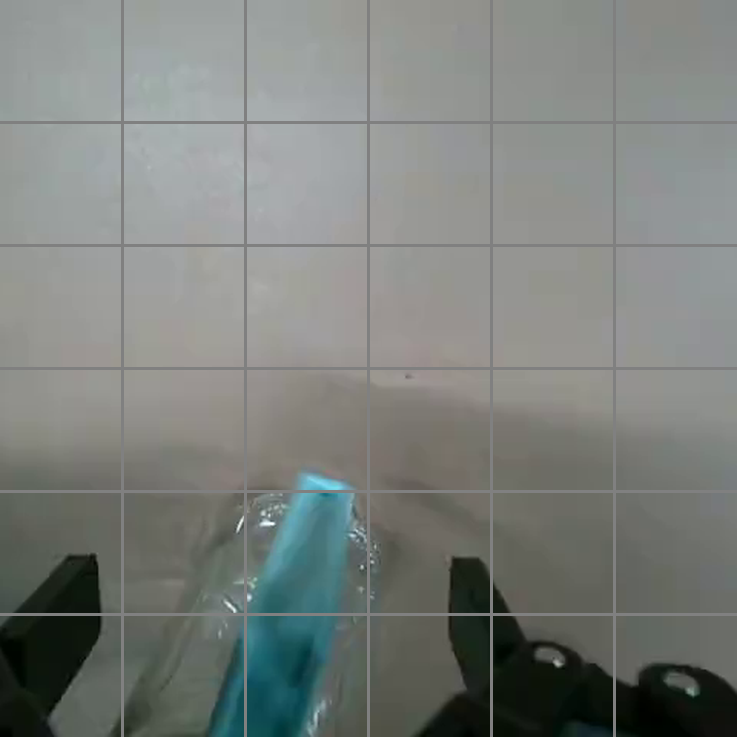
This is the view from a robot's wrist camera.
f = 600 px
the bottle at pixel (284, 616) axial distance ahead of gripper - 6.5 centimeters
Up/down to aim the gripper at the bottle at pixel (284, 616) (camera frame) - down
